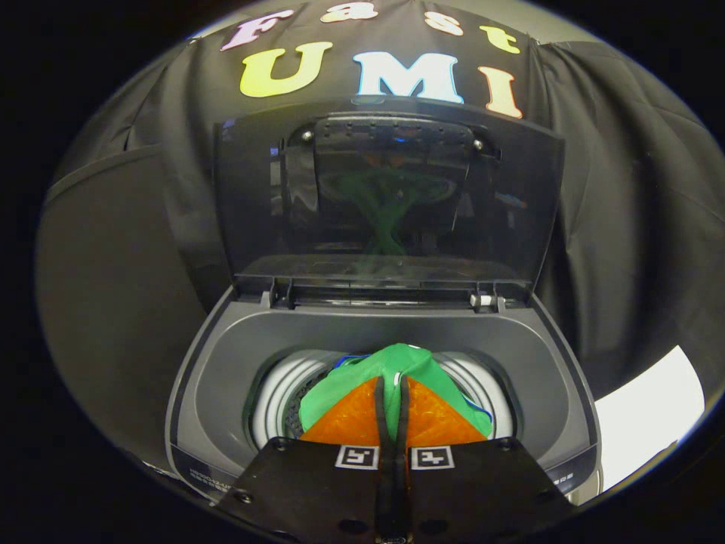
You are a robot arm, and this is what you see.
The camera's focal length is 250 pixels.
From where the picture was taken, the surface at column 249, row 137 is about 17 centimetres away.
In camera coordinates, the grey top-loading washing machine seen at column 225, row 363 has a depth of 20 centimetres.
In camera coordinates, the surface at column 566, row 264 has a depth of 61 centimetres.
